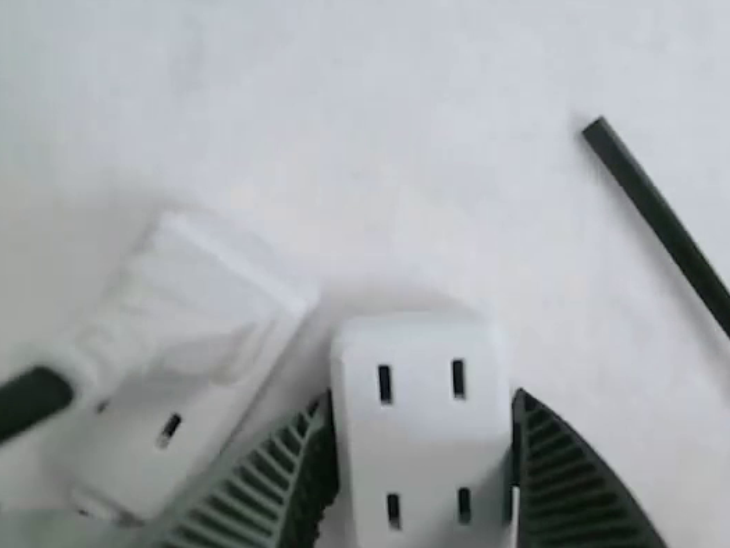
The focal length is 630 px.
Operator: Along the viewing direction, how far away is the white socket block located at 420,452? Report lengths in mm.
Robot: 104
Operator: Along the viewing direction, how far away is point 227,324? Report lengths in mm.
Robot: 114
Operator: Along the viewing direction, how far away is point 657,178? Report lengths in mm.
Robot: 119
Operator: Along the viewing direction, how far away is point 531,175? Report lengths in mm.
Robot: 120
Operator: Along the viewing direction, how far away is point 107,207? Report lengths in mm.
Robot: 121
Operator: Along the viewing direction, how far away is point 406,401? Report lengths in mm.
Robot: 103
